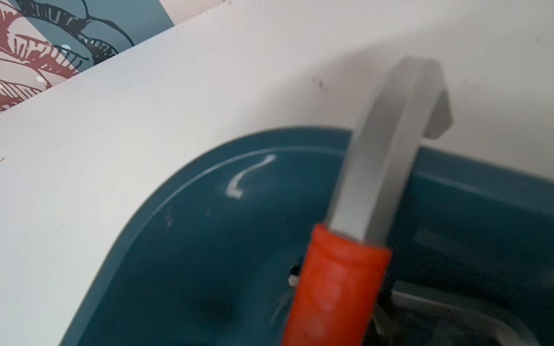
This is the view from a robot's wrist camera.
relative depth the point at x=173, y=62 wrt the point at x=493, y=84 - 7.6 cm
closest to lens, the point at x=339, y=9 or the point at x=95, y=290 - the point at x=95, y=290
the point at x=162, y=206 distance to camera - 8.4 cm
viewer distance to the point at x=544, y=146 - 11.9 cm
